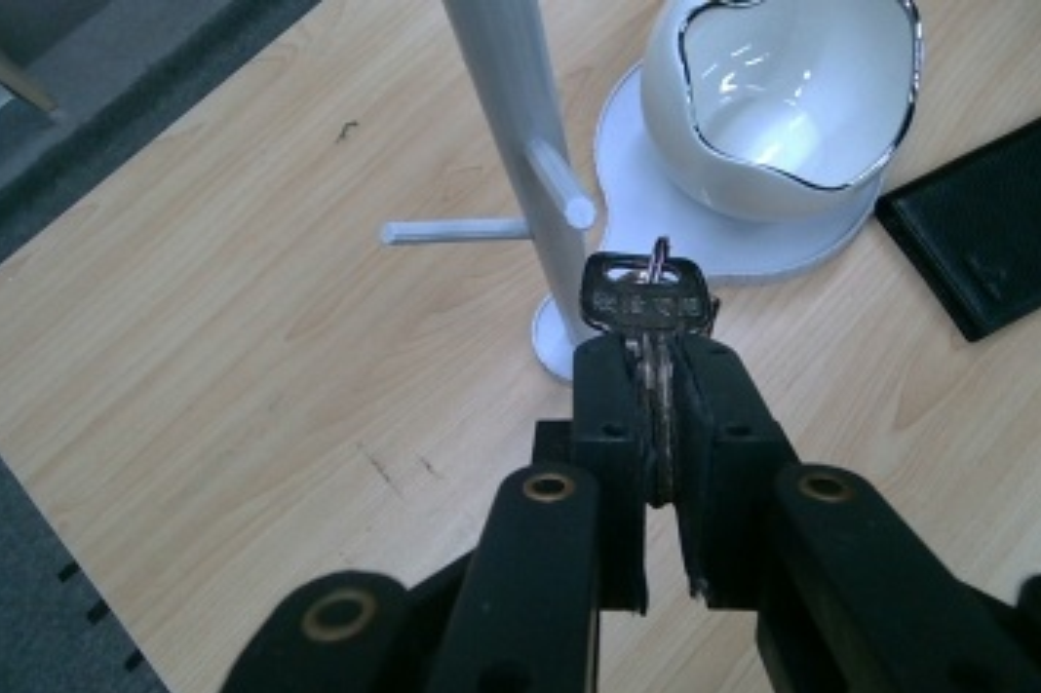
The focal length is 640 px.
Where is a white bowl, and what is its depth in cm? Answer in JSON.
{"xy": [779, 80], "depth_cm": 36.8}
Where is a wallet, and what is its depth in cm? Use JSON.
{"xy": [1021, 220], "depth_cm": 34.1}
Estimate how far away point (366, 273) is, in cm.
37.8
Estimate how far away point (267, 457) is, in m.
0.35
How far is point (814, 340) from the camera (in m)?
0.35
